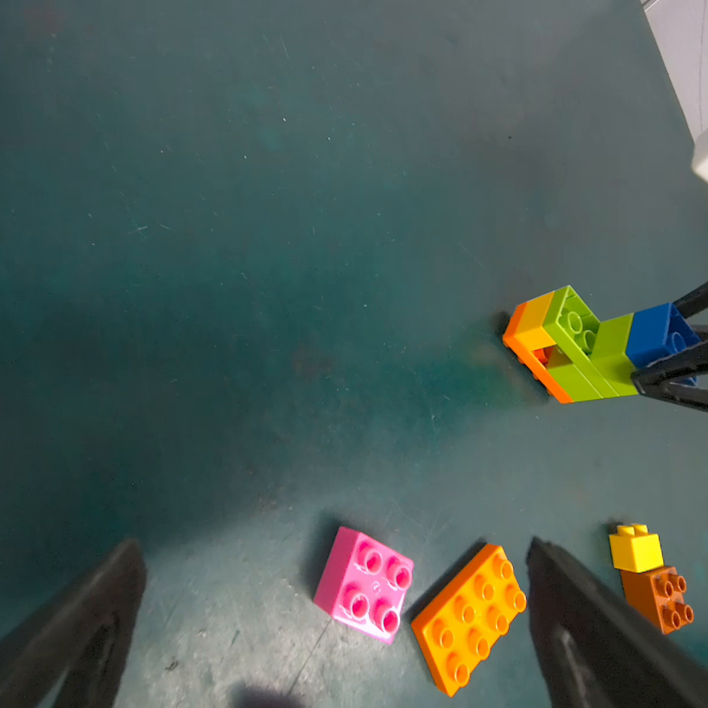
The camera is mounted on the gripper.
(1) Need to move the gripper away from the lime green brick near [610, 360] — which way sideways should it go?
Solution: left
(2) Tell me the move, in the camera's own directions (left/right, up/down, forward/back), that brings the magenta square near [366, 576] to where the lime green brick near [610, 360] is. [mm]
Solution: right 141, up 82, forward 57
